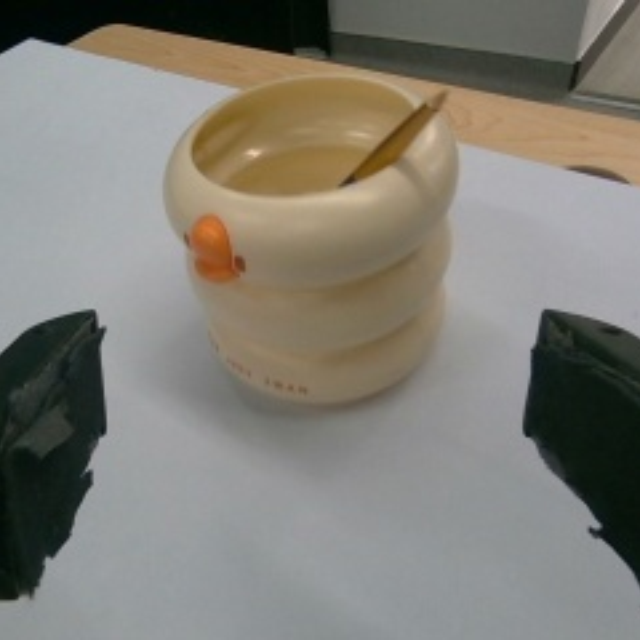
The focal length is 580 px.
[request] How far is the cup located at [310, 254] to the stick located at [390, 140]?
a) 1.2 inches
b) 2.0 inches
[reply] b
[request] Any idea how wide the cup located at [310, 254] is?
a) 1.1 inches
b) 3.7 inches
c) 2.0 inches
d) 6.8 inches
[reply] b
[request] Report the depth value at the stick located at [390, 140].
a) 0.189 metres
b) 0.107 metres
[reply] a
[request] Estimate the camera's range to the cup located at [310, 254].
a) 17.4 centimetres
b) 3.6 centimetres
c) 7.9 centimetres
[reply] a
